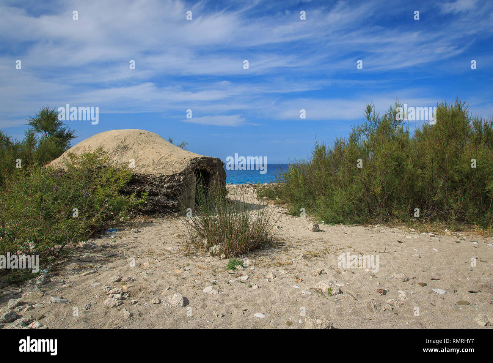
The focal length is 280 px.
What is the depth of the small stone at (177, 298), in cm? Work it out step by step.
Opposite edges: (168, 299), (184, 299)
Real size ≈ 15.9 cm
Apparent size = 184 - 168 = 16 px
Depth = focal length × real size / apparent size = 280 × 15.9 / 16 = 278.2 cm
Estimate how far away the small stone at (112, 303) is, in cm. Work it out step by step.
Opposite edges: (104, 305), (121, 300)
Real size ≈ 17.9 cm
Apparent size = √((121 - 104)² + (305 - 300)²) = 18 px
Depth = focal length × real size / apparent size = 280 × 17.9 / 18 = 278.4 cm
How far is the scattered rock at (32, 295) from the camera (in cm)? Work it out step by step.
Opposite edges: (22, 301), (41, 290)
Real size ≈ 23.4 cm
Apparent size = √((41 - 22)² + (301 - 290)²) = 22 px
Depth = focal length × real size / apparent size = 280 × 23.4 / 22 = 297.8 cm
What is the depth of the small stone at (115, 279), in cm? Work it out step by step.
Opposite edges: (109, 280), (122, 277)
Real size ≈ 16.8 cm
Apparent size = √((122 - 109)² + (280 - 277)²) = 13 px
Depth = focal length × real size / apparent size = 280 × 16.8 / 13 = 361.8 cm
